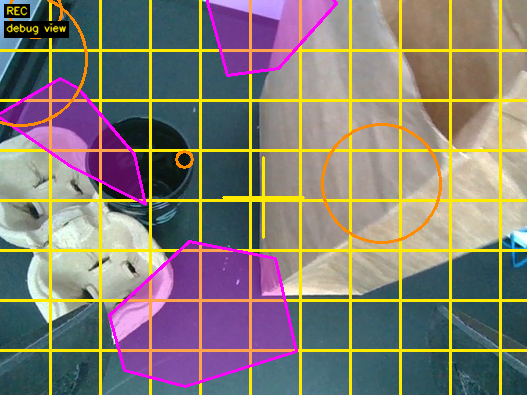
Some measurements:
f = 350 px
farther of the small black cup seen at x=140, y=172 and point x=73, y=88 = point x=73, y=88
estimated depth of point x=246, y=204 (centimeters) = 41.9
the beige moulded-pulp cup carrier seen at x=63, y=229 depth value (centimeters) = 30.3
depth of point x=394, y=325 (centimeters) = 39.6
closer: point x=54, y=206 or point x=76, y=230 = point x=76, y=230
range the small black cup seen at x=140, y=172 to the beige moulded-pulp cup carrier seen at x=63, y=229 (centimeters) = 10.1
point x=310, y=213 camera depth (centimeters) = 23.2
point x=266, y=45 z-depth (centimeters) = 52.7
